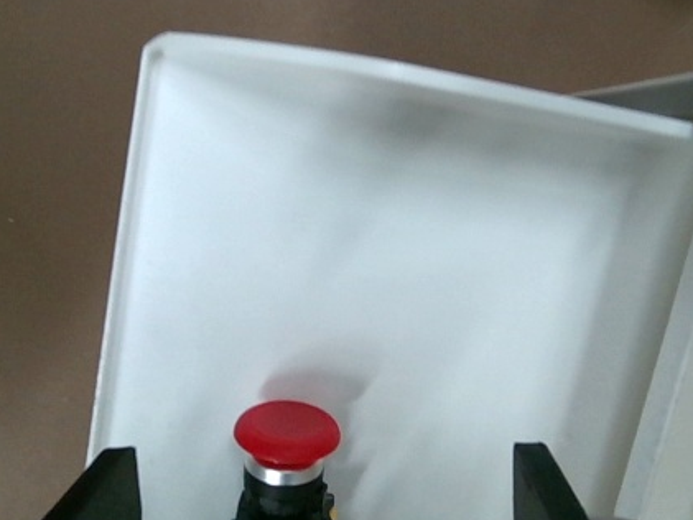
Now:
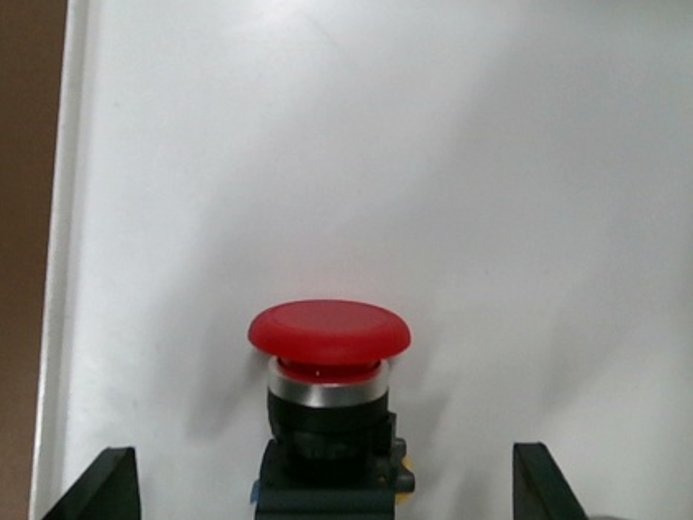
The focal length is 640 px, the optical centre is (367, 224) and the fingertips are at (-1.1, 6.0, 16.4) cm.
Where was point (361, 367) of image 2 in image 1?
[306, 462]
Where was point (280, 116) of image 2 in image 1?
[264, 278]
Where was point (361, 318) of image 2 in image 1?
[309, 426]
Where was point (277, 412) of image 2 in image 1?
[249, 483]
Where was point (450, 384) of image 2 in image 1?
[367, 458]
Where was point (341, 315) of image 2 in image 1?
[296, 423]
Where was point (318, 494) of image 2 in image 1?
out of view
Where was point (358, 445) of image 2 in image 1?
[300, 507]
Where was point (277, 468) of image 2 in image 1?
[247, 518]
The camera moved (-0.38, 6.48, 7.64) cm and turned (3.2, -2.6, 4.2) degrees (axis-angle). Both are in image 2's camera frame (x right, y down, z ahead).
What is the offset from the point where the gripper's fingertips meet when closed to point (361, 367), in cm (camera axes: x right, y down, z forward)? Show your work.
Match in image 1: (306, 462)
Lens distortion: small
With the camera's turn undone = (306, 462) rotated by (-3.2, 2.6, -4.2) degrees = (353, 506)
Disparity in y = 506 - 367 = 139 px
Pixels from centre = 506 - 224 = 282 px
Depth = (focal length * move down - pixels from centre * move ahead) / disparity = (640 * 6.48 - 282 * 7.64) / 139 = (4147.2 - 2154.48) / 139 = 1992.72 / 139 = 14.3 cm
Right of the camera = (x - centre x) * depth / focal length = (361 - 367) * 14.3 / 640 = -0.1 cm
Down from the camera = (y - centre y) * depth / focal length = (367 - 224) * 14.3 / 640 = 3.2 cm
From the fingertips = (right, down, depth) - fingertips = (-0.1, 3.2, 14.3) - (-1.1, 6.0, 16.4) = (1.0, -2.8, -2.1) cm
If I closed now, would that point be between the fingertips? no
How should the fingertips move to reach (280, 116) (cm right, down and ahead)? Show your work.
Match in image 1: (264, 278)
Lens distortion: small
With the camera's turn undone = (264, 278) rotated by (-3.2, 2.6, -4.2) degrees = (299, 320)
Disparity in y = 320 - 116 = 204 px
Pixels from centre = 320 - 224 = 96 px
Depth = (focal length * move down - pixels from centre * move ahead) / disparity = (640 * 6.48 - 96 * 7.64) / 204 = (4147.2 - 733.44) / 204 = 3413.76 / 204 = 16.7 cm
Right of the camera = (x - centre x) * depth / focal length = (280 - 367) * 16.7 / 640 = -2.3 cm
Down from the camera = (y - centre y) * depth / focal length = (116 - 224) * 16.7 / 640 = -2.8 cm
From the fingertips = (right, down, depth) - fingertips = (-2.3, -2.8, 16.7) - (-1.1, 6.0, 16.4) = (-1.2, -8.8, 0.3) cm
If I closed now, would that point be between the fingertips? no
